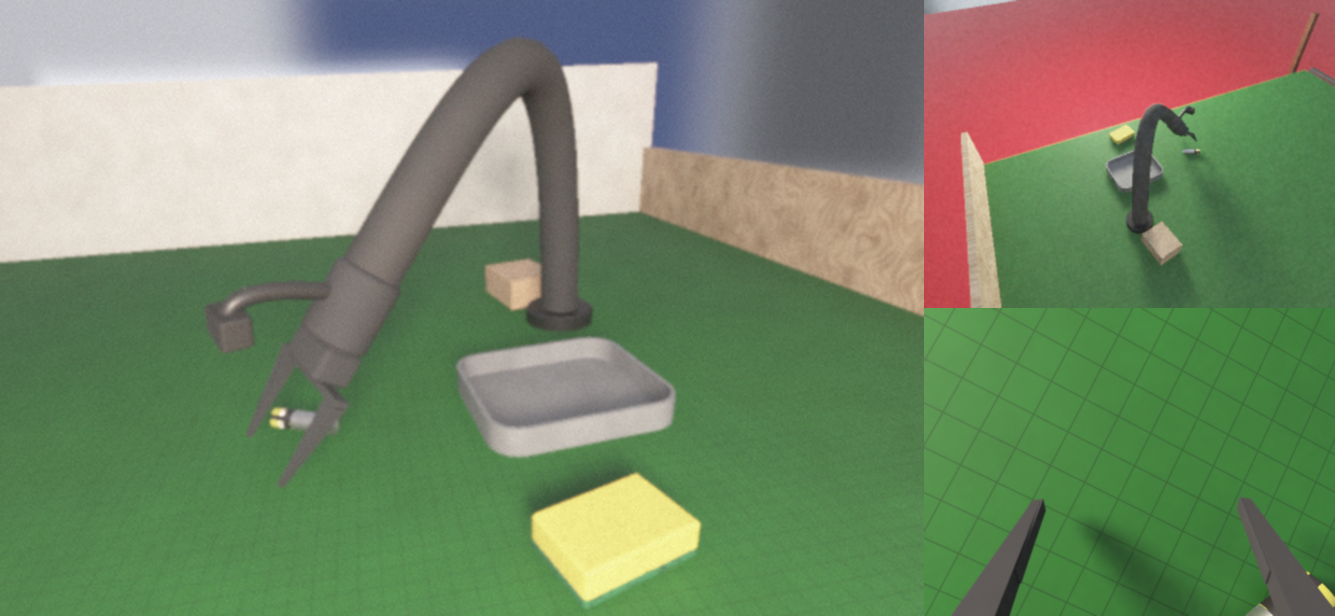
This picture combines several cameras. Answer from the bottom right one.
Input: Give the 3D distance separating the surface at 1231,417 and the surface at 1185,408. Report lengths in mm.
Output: 20
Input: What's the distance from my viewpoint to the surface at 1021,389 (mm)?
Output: 127
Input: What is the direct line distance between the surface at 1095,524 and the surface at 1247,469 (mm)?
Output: 66
